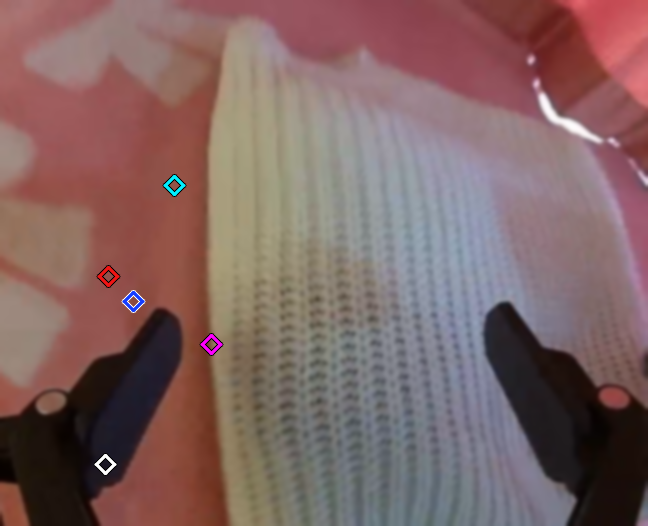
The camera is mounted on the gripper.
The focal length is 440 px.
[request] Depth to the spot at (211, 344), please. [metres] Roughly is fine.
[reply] around 0.17 m
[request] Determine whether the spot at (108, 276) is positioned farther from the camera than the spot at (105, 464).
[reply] yep
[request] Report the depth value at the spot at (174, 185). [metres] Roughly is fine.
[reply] around 0.18 m
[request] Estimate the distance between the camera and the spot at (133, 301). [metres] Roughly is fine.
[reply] around 0.16 m
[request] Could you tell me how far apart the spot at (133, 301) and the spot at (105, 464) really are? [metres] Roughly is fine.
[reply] around 0.09 m
